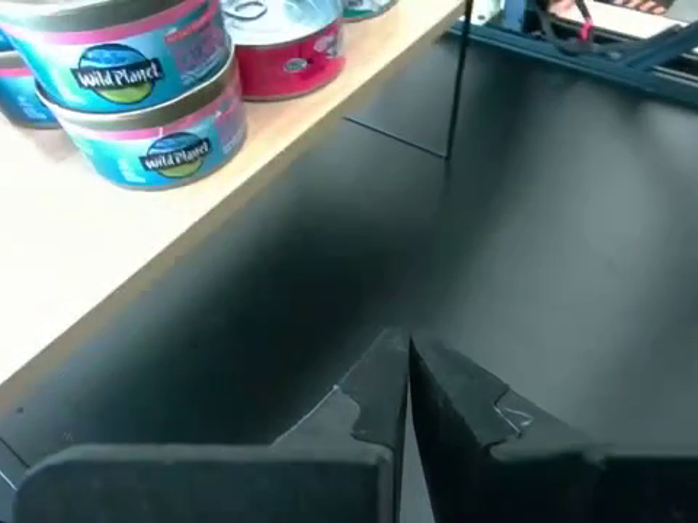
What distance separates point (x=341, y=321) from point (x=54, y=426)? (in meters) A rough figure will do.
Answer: Straight-line distance, point (x=341, y=321) to point (x=54, y=426): 0.20 m.
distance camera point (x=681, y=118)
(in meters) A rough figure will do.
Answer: The camera is separated from point (x=681, y=118) by 0.46 m.
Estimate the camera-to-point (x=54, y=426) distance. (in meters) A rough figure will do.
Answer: The range from the camera to point (x=54, y=426) is 0.31 m.
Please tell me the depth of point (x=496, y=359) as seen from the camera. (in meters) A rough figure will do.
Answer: Measured from the camera, point (x=496, y=359) is 0.32 m away.
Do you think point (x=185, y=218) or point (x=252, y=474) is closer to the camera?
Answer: Between point (x=185, y=218) and point (x=252, y=474), the one more in the foreground is point (x=252, y=474).
